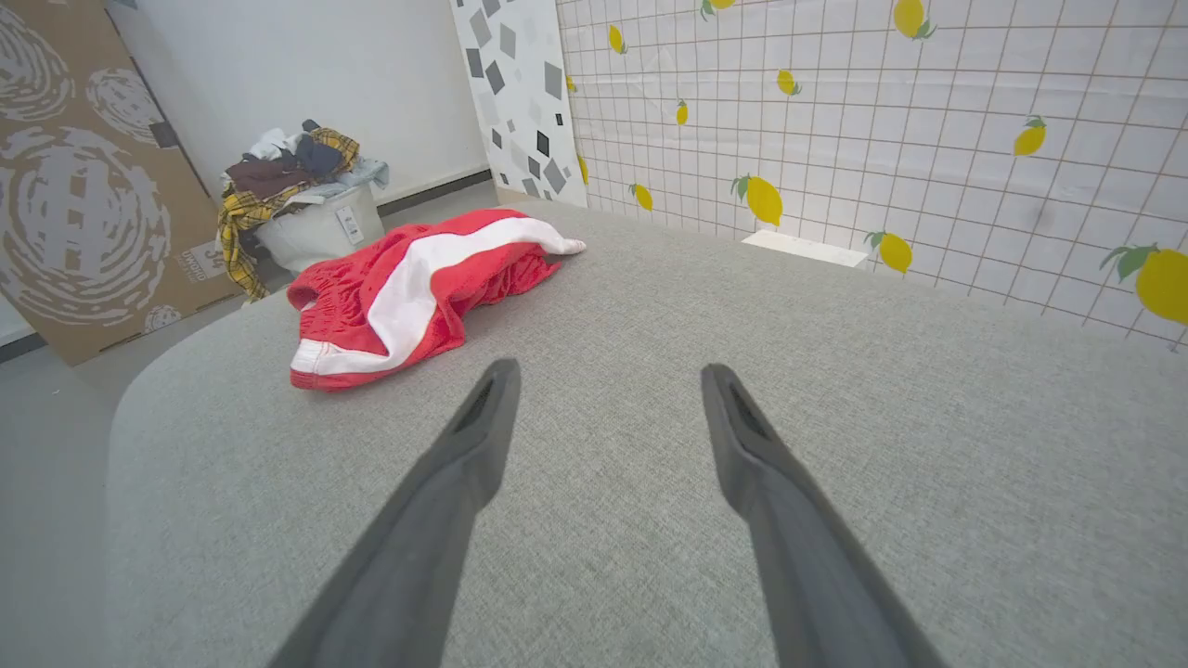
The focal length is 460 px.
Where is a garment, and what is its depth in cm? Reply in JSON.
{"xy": [419, 292], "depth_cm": 27.9}
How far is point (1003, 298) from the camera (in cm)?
60.9
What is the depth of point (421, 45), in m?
1.59
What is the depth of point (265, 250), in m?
1.33
